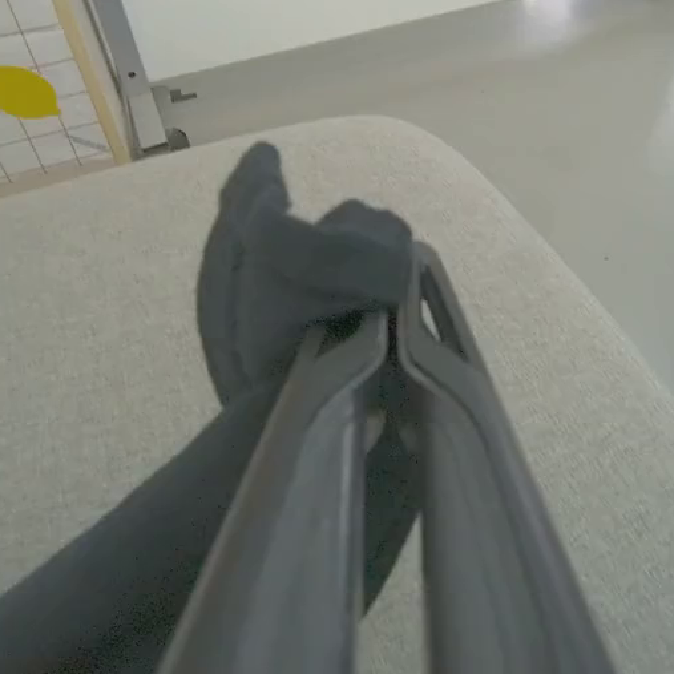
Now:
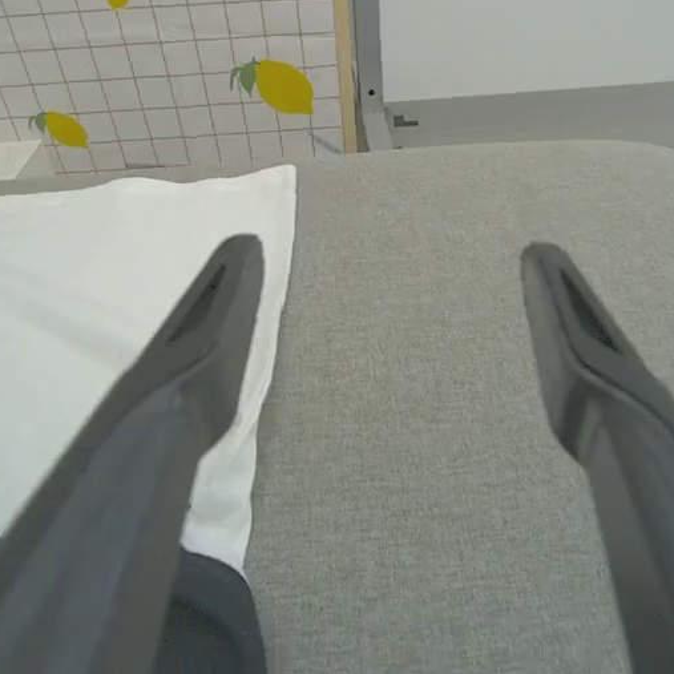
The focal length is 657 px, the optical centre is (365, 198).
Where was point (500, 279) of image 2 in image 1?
[188, 318]
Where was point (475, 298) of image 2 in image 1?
[158, 346]
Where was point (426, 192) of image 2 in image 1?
[121, 223]
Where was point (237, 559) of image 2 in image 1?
out of view
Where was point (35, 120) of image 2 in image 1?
out of view
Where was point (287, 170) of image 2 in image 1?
out of view
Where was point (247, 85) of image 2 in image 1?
out of view
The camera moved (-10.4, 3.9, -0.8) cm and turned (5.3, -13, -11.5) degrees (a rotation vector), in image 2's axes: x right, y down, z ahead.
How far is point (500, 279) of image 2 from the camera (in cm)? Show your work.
Same point in image 1: (188, 318)
Lens distortion: small
With the camera's turn undone = (188, 318) rotated by (-5.3, 13, 11.5) degrees = (313, 353)
Parallax in x = 313 - 500 = -187 px
Pixels from centre = 313 - 365 = -52 px
Depth = (focal length * move right - pixels from centre * move ahead) / parallax = (657 * (-10.4) - (-52) * (-0.8)) / (-187) = (-6832.8 - 41.6) / (-187) = -6874.4 / (-187) = 36.8 cm
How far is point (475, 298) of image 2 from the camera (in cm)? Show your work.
Same point in image 1: (158, 346)
Lens distortion: small
With the camera's turn undone = (158, 346) rotated by (-5.3, 13, 11.5) degrees = (280, 373)
Parallax in x = 280 - 475 = -195 px
Pixels from centre = 280 - 365 = -85 px
Depth = (focal length * move right - pixels from centre * move ahead) / parallax = (657 * (-10.4) - (-85) * (-0.8)) / (-195) = (-6832.8 - 68) / (-195) = -6900.8 / (-195) = 35.4 cm
